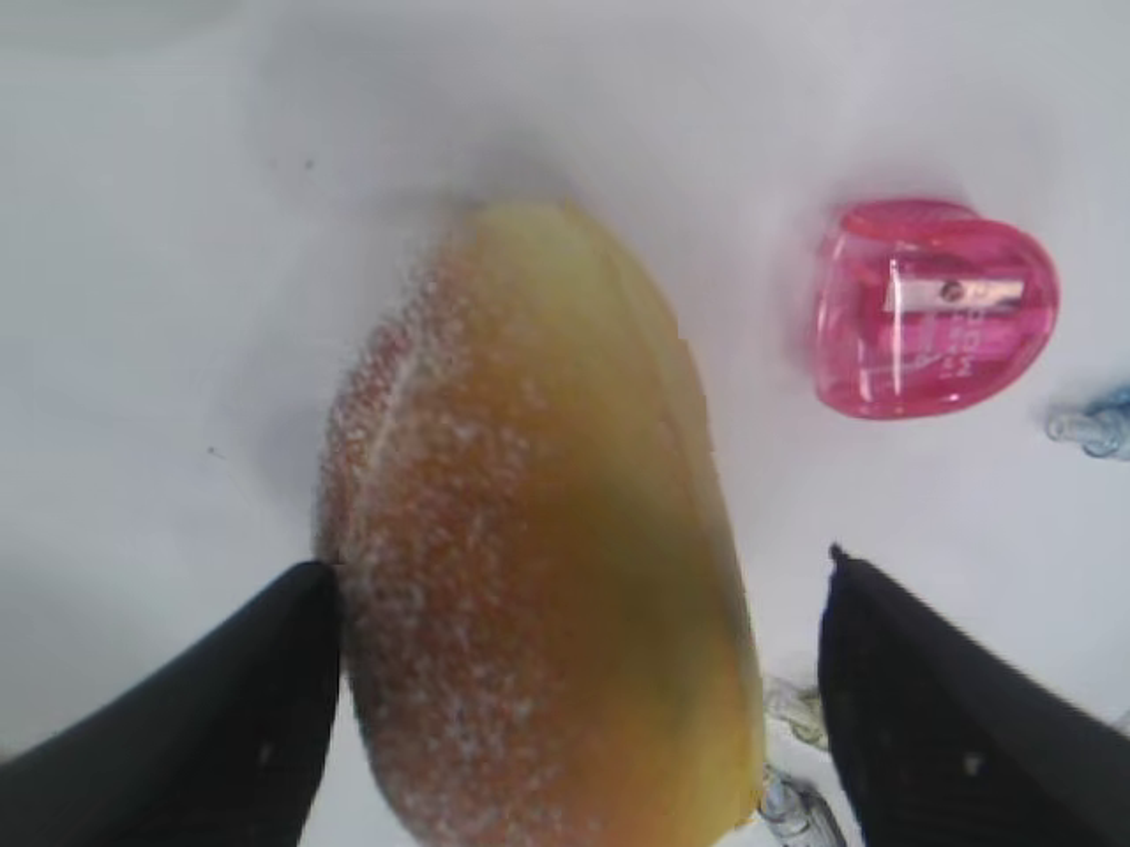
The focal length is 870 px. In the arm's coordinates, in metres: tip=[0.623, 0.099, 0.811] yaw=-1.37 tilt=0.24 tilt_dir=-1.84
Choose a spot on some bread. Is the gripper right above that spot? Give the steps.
Bread: at (539, 549)
Going straight down, the gripper lands at: (582, 622)
Error right in the image ≈ -0.008 m
Error up in the image ≈ 0.022 m
Image right, in the arm's axes = (cos(yaw), sin(yaw)) = (cos(-1.37), sin(-1.37)) = (0.199, -0.980)
Image up, in the arm's axes = (-sin(yaw), cos(yaw)) = (0.980, 0.199)
Move = error right × image right + error up × image up = -0.008 × (0.199, -0.980) + 0.022 × (0.980, 0.199) = (0.020, 0.012) m
Target = tip + move = (0.623, 0.099) + (0.020, 0.012) = (0.643, 0.111) m
Distance to move = √(0.020² + 0.012²) = 0.023 m
Lined up (within 0.02 m)? 0.023 ≥ 0.02, so no
